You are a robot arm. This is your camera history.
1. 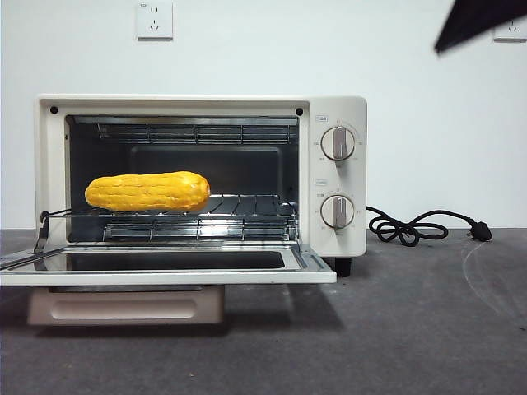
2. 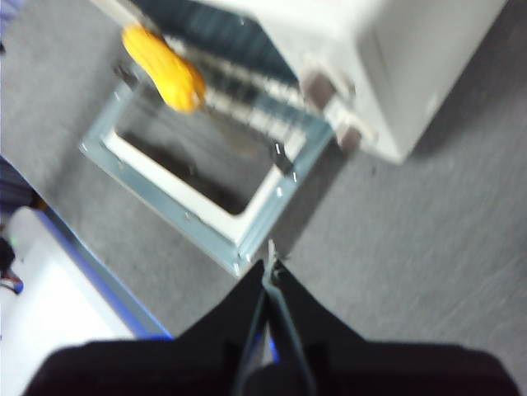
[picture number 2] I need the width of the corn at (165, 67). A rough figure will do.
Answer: 3 cm
